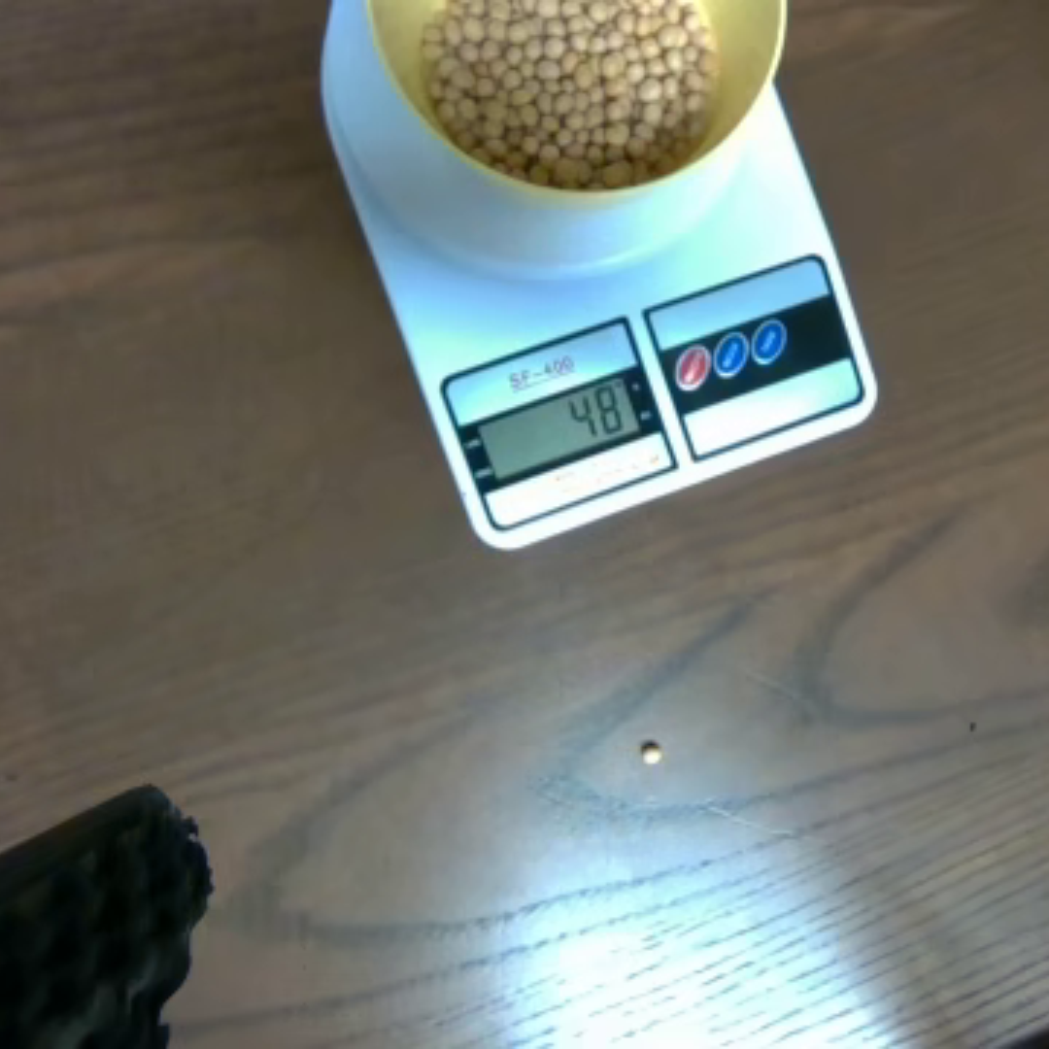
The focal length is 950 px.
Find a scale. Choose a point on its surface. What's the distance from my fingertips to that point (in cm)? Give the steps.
Where the fingertips would meet: at (651, 862), depth ~ 9.5 cm
Scale: at (636, 348), depth ~ 32.9 cm
Ahead = object depth - fingertip depth = 32.9 - 9.5 = 23.4 cm
Right of the fingertips ~ -0.8 cm
Down from the fingertips ~ -9.6 cm
Straight-line distance = sqrt(ahead**2 + right**2 + down**2) = sqrt(23.4**2 + (-0.8)**2 + (-9.6)**2) = 25.3 cm
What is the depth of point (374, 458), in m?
0.337
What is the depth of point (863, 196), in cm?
36.3
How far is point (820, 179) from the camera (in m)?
0.361
